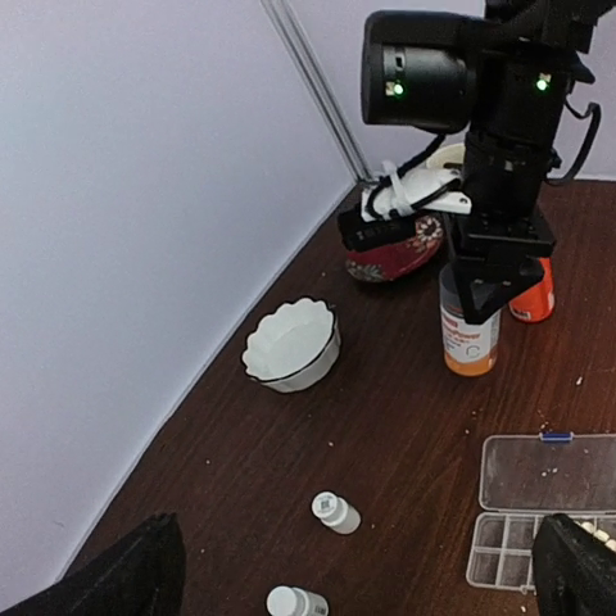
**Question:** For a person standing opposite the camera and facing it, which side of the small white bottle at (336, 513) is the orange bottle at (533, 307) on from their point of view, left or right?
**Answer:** left

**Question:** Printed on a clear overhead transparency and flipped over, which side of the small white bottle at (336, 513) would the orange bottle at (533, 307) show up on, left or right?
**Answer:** left

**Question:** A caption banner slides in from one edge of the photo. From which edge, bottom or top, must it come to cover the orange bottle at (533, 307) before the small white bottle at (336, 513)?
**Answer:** top

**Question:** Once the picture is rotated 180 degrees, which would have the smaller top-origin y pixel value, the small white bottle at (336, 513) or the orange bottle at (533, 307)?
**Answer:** the small white bottle

